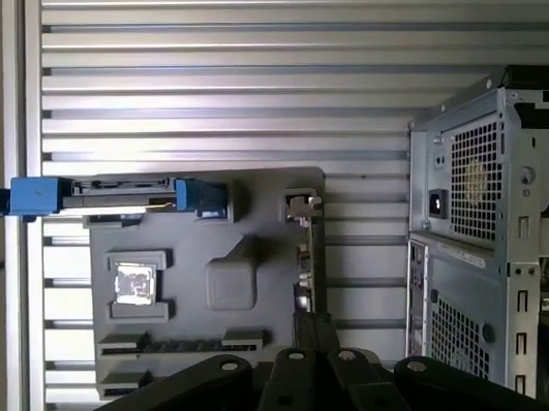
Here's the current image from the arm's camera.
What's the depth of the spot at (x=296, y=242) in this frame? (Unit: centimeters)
36.9 centimeters

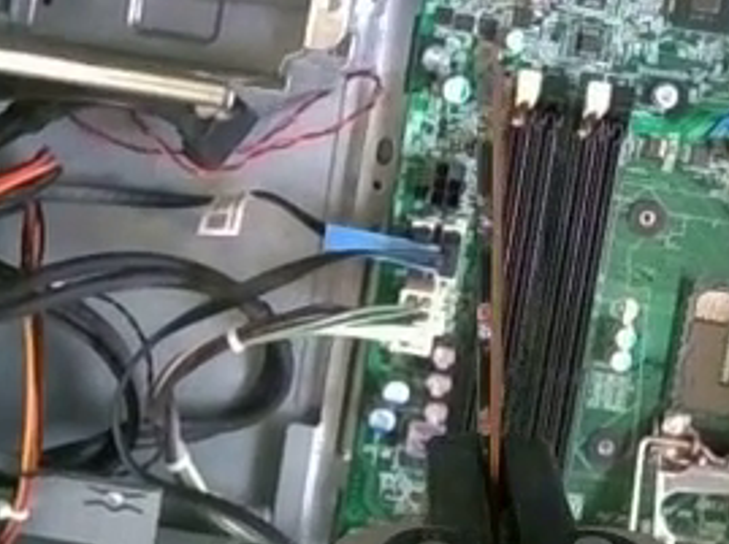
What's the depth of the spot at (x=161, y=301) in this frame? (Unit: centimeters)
35.1 centimeters

